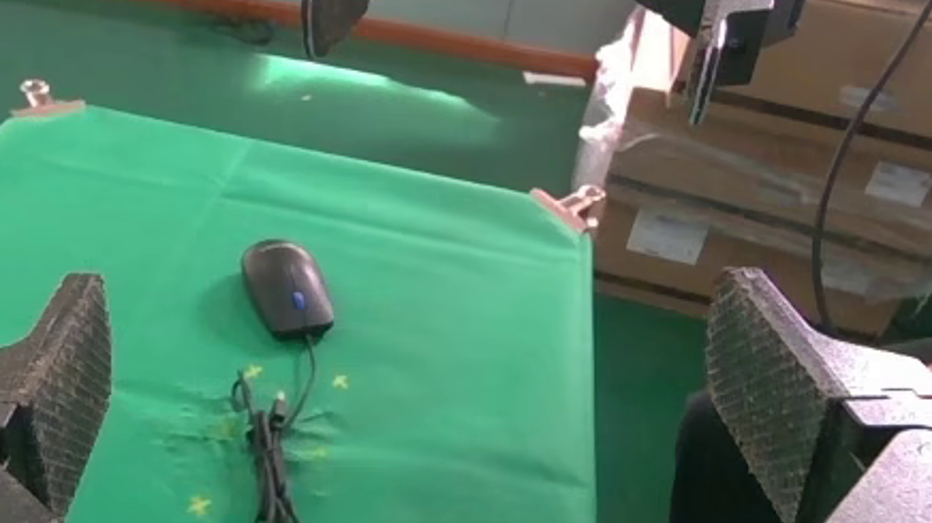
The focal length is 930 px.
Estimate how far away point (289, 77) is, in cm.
295.8
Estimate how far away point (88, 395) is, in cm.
14.4
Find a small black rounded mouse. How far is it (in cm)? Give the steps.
Position in the image: (287, 289)
Edges: (252, 305), (321, 277)
Apparent size = sqrt((321 - 252)^2 + (305 - 277)^2) = 74 px
Physical size ≈ 5.8 cm
Distance = focal length * physical size / apparent size = 930 * 5.8 / 74 = 72.9 cm
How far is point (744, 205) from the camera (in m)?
1.86
